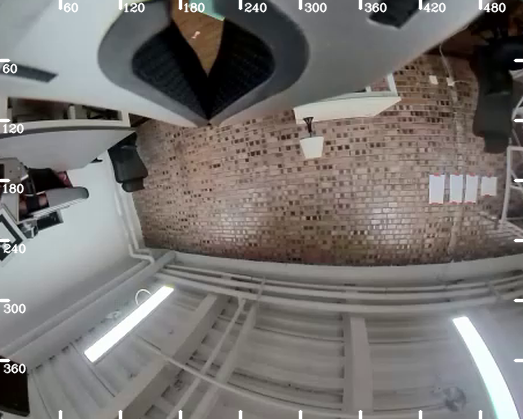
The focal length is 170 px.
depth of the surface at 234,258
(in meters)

Along the camera's viewing axis, the surface at 234,258 is 2.37 m out.

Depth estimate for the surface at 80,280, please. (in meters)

The distance from the camera to the surface at 80,280 is 1.57 m.

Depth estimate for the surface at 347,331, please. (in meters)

From the viewpoint of this photo, the surface at 347,331 is 1.50 m away.

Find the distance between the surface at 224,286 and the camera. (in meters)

The surface at 224,286 has a depth from the camera of 2.09 m.

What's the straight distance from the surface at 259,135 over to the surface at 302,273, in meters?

In the real scene, the surface at 259,135 and the surface at 302,273 are separated by 1.70 m, point to point.

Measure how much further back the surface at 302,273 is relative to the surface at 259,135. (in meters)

Along the optical axis, the surface at 302,273 lies beyond the surface at 259,135 by 0.28 m.

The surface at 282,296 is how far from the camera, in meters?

The picture puts the surface at 282,296 at a depth of 2.11 m.

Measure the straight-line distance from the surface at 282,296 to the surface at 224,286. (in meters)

The distance from the surface at 282,296 to the surface at 224,286 is 0.73 m.

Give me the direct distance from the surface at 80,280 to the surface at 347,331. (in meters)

In the real scene, the surface at 80,280 and the surface at 347,331 are separated by 3.47 m, point to point.

